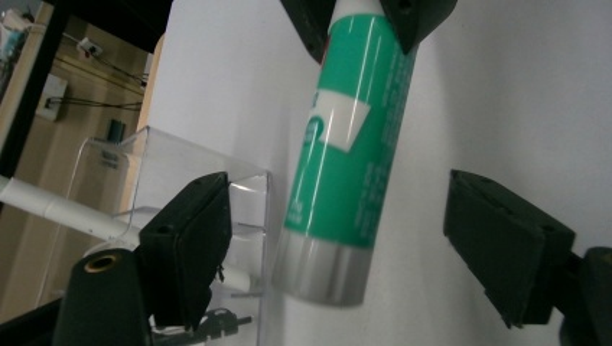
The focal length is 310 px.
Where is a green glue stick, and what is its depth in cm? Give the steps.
Position in the image: (334, 208)
Edges: (304, 142), (391, 161)
Size in the image = sqrt((391 - 304)^2 + (161 - 142)^2) = 89 px
Physical size ≈ 2.3 cm
Depth = focal length * physical size / size in the image = 310 * 2.3 / 89 = 8.0 cm
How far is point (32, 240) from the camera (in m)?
1.12
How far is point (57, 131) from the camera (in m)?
1.27
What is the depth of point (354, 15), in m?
0.08
